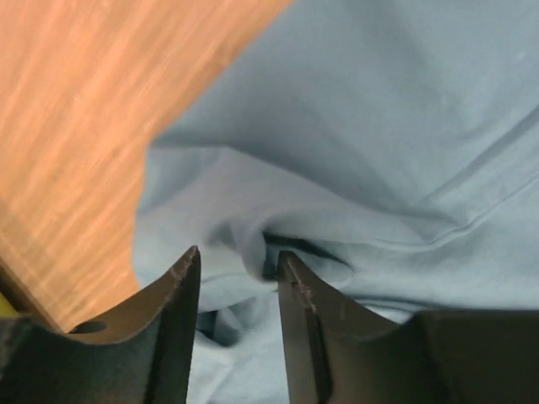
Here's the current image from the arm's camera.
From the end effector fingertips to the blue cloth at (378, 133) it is 3.9in.
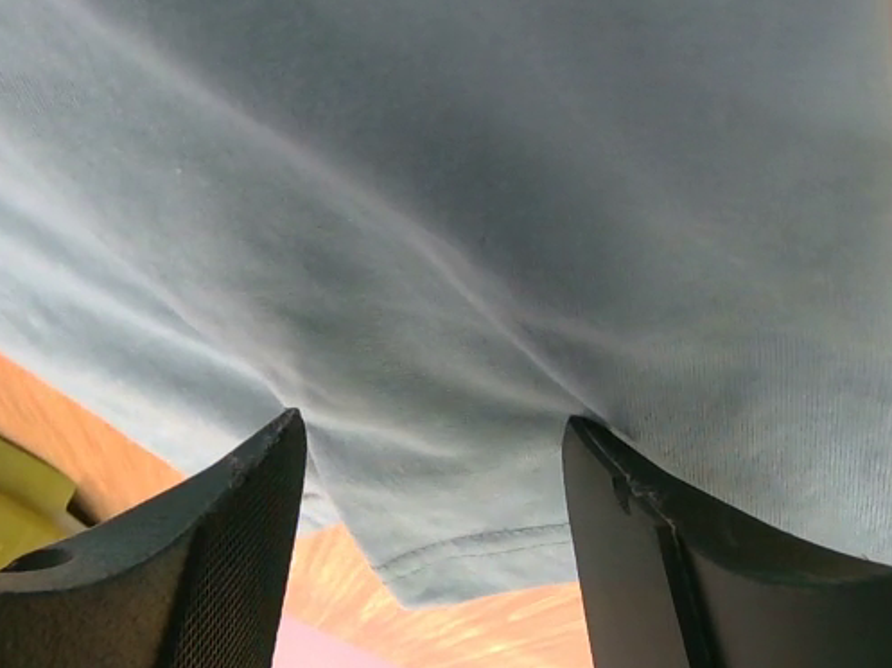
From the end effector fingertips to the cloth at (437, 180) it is 2.4in.
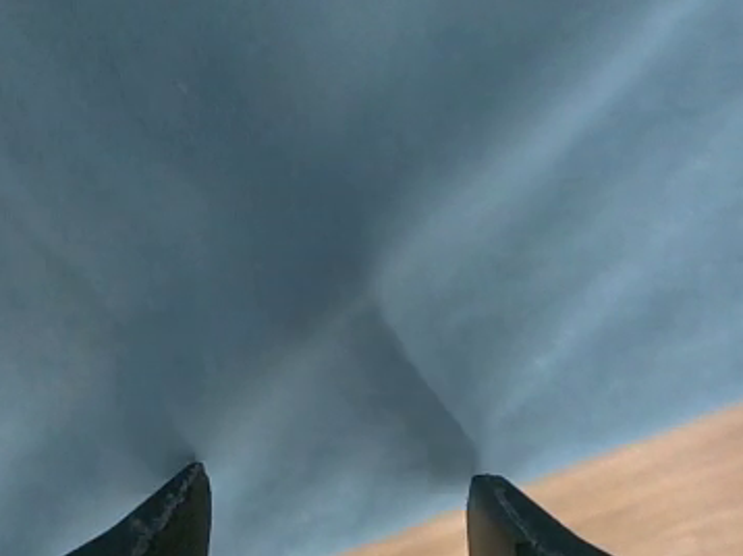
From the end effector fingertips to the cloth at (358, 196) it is 2.1in.
